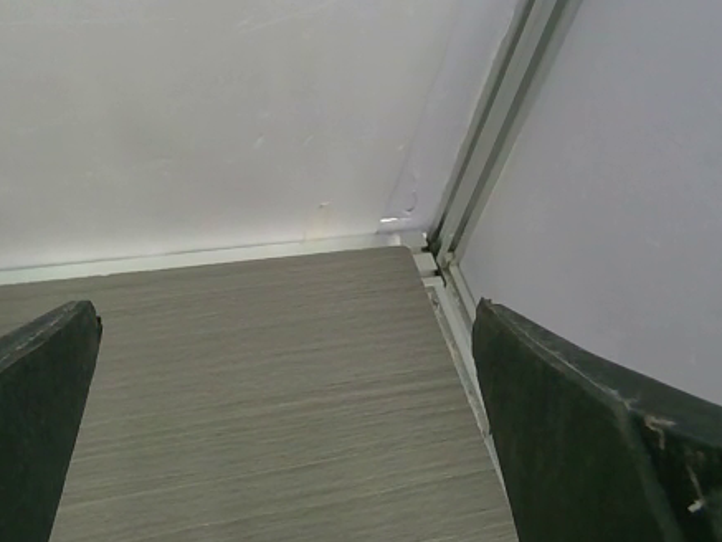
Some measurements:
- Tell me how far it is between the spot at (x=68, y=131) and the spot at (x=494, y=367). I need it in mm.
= 425
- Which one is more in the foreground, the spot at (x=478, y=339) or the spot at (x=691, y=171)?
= spot at (x=478, y=339)
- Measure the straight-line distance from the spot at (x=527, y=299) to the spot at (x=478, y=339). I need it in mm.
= 438
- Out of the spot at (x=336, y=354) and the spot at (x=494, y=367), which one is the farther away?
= spot at (x=336, y=354)
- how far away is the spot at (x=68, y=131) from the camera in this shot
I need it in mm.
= 462
